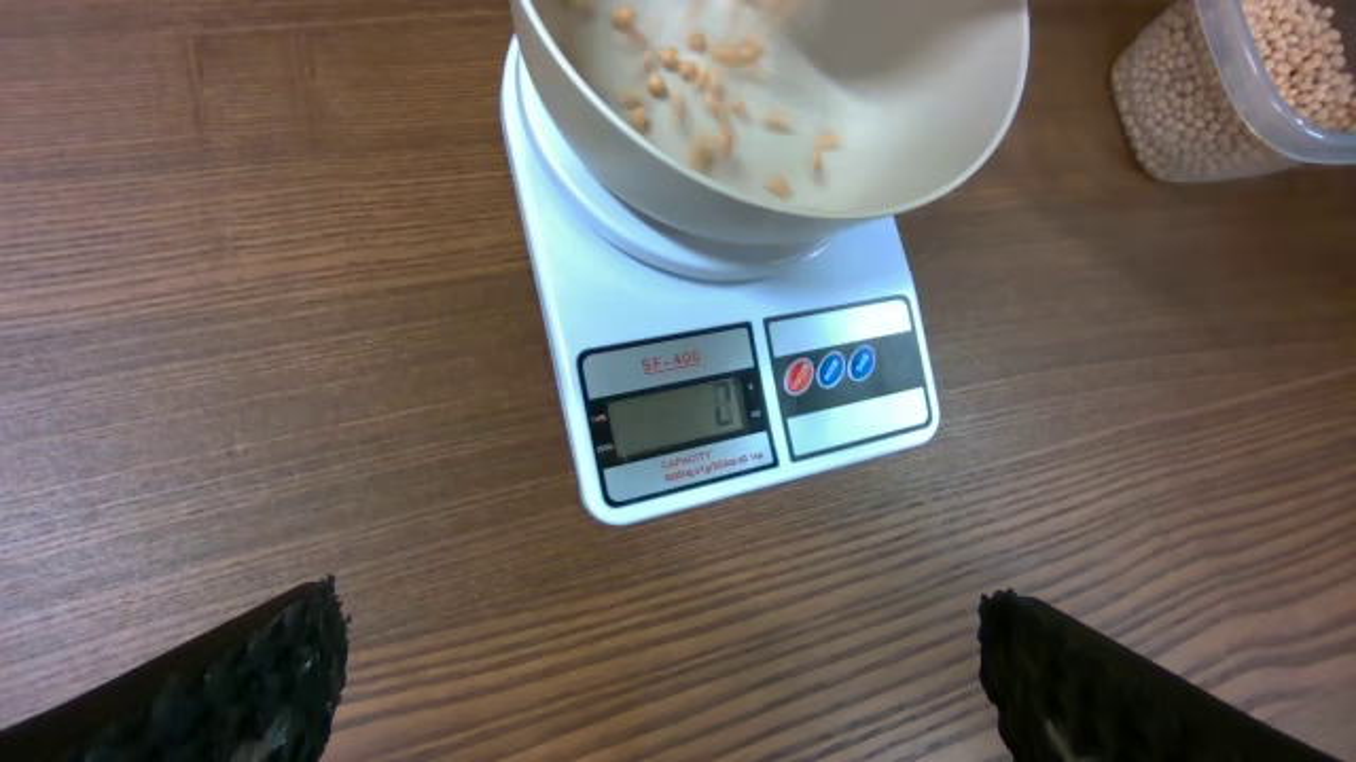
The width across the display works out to 20 millimeters.
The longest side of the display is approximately 49 millimeters.
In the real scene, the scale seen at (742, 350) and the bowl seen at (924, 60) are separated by 125 millimeters, point to point.
